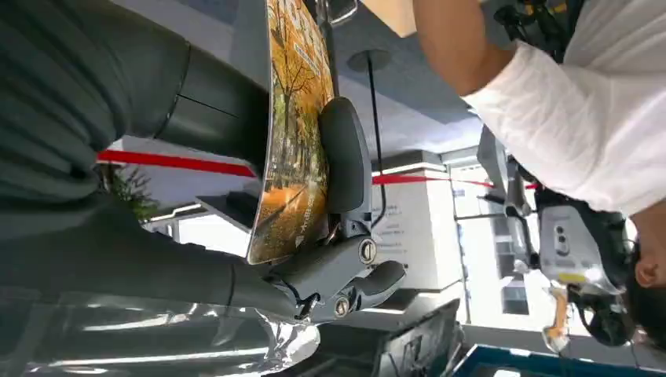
[INFO] range to pixel (618, 339): 1.46 m
[INFO] pixel (521, 264) camera depth: 1.79 m
[INFO] pixel (608, 338) distance to camera: 1.49 m
[INFO] range offset pixel (614, 290) behind pixel (408, 21): 0.85 m
